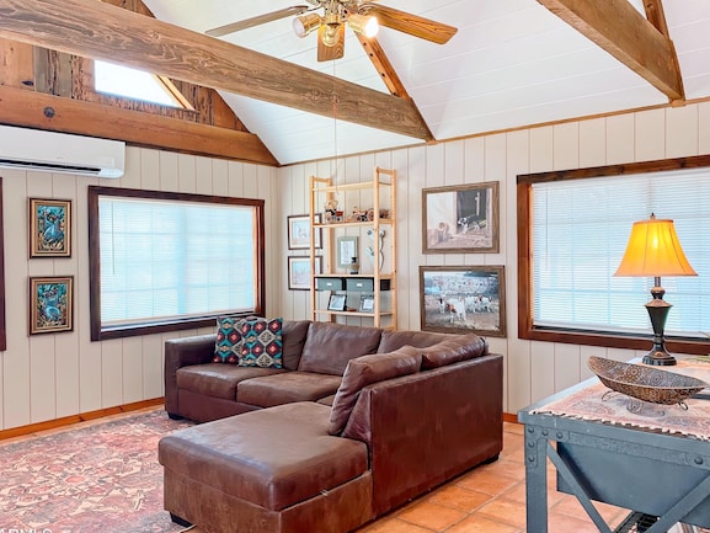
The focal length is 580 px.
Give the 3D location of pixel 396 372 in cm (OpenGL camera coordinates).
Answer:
(23, -57, -316)

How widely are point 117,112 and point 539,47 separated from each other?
11.7ft

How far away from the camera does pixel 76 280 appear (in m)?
4.94

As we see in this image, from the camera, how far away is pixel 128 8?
17.2ft

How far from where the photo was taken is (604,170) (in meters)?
4.40

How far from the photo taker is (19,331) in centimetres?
459

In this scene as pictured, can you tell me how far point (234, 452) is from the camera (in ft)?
8.99

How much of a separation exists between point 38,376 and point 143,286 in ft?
3.94

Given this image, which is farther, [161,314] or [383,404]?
[161,314]

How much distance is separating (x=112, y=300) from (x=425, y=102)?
3.29 meters

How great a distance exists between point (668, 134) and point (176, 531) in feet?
13.2

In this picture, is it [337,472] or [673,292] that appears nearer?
[337,472]

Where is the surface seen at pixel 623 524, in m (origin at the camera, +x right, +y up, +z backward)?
(1.04, -1.00, -2.27)

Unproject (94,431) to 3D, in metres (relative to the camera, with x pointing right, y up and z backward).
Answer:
(-2.10, -1.33, -4.67)

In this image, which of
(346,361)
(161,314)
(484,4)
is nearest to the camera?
(484,4)

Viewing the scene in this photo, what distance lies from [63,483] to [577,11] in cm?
384

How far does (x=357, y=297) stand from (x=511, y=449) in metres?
2.13

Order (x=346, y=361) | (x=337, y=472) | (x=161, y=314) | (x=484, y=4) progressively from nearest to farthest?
1. (x=337, y=472)
2. (x=484, y=4)
3. (x=346, y=361)
4. (x=161, y=314)

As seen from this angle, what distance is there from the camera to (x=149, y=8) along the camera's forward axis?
17.6ft

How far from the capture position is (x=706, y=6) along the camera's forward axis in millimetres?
3462

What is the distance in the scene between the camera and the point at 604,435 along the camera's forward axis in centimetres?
185

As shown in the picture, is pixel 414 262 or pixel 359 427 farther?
pixel 414 262

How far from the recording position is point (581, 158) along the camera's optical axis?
14.9ft
